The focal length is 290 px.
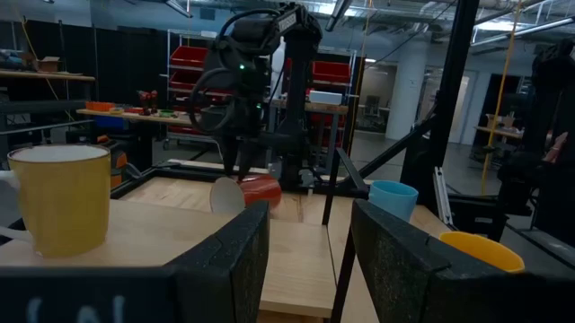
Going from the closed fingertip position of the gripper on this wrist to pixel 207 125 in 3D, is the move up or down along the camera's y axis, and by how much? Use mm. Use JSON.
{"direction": "up", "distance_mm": 89}

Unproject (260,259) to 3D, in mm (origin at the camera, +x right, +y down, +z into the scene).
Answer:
(-9, 28, 87)

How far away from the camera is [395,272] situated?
7.3 cm

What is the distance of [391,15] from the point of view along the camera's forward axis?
14.356 ft

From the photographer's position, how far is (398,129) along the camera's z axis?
4.519 metres

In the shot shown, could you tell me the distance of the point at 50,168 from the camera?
0.296 metres

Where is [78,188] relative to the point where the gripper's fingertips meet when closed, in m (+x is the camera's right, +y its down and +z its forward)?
(-0.246, 0.008, 0.212)

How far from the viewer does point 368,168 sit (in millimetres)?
774

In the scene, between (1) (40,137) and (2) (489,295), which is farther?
(1) (40,137)

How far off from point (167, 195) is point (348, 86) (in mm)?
2893

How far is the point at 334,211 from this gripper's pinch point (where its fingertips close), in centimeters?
58.3

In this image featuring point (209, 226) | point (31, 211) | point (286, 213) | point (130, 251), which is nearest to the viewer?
point (31, 211)

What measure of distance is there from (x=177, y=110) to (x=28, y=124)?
1.655 metres

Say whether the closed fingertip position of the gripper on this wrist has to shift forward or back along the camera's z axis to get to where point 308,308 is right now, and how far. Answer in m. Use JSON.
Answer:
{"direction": "forward", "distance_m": 0.200}

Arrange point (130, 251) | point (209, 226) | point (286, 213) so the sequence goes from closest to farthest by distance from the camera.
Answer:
point (130, 251) → point (209, 226) → point (286, 213)

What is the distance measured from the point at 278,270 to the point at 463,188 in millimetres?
3169

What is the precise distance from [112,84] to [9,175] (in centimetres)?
399.2

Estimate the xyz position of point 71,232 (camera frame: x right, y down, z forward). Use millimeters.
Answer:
(-249, 78, 329)

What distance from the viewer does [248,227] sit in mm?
81

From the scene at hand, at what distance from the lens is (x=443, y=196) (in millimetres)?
723

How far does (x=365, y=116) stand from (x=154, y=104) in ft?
9.825

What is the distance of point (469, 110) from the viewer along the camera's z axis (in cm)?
440.9

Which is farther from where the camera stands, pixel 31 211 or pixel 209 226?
pixel 209 226

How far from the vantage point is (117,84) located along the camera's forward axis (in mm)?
3627

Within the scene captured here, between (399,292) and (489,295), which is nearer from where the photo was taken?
(489,295)

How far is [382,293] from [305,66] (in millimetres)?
673

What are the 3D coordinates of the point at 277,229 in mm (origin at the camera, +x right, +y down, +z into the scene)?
(-20, 103, 466)
